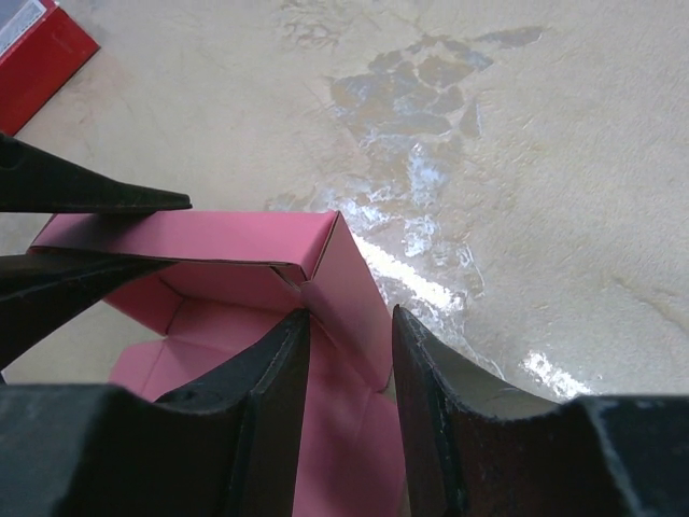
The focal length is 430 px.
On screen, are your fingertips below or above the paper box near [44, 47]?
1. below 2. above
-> 1
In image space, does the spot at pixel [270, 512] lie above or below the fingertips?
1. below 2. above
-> 1
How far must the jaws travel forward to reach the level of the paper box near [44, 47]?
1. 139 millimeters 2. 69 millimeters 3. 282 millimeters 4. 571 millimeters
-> 3
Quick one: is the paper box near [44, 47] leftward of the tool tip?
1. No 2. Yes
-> 2
